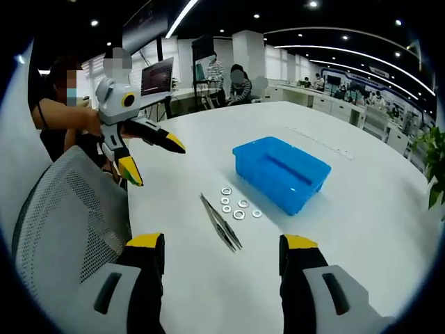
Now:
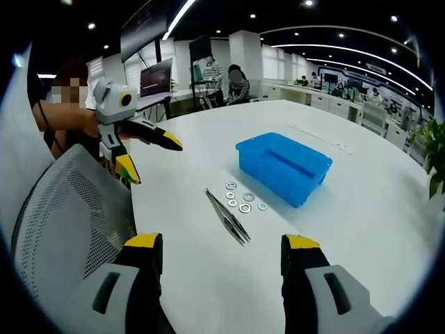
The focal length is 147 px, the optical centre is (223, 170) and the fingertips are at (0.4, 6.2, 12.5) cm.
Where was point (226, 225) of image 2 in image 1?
[219, 232]
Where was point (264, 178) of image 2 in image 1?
[260, 184]
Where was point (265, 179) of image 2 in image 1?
[261, 185]
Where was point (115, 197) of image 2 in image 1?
[112, 200]
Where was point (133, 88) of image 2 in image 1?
[136, 89]
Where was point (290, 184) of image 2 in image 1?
[287, 192]
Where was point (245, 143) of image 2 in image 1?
[242, 148]
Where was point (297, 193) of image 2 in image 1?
[293, 201]
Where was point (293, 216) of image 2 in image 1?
[287, 224]
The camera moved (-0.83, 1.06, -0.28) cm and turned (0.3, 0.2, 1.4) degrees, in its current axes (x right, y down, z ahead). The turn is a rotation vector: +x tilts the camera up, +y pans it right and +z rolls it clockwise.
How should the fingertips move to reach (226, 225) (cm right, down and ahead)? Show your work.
Same point in image 1: (219, 232)
Lens distortion: small
With the camera's turn undone = (219, 232) rotated by (-0.3, -0.2, -1.4) degrees = (220, 233)
Shift in y = 233 − 225 = 8 px, too small to triangulate
Estimated depth ≈ 20.0 cm
Right of the camera ≈ 0.4 cm
Down from the camera ≈ 7.9 cm
Offset = (right, down, depth) − fingertips = (0.4, 7.9, 20.0) − (0.4, 6.2, 12.5) = (0.0, 1.7, 7.5) cm
Between the fingers? no
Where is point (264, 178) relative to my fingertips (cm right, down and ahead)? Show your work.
Same point in image 1: (260, 184)
Lens distortion: small
With the camera's turn undone = (260, 184) rotated by (-0.3, -0.2, -1.4) degrees = (260, 184)
Shift in y = 184 − 178 = 6 px, too small to triangulate
Estimated depth ≈ 25.6 cm
Right of the camera ≈ 7.4 cm
Down from the camera ≈ 1.5 cm
Offset = (right, down, depth) − fingertips = (7.4, 1.5, 25.6) − (0.4, 6.2, 12.5) = (7.0, -4.7, 13.1) cm
Between the fingers? no
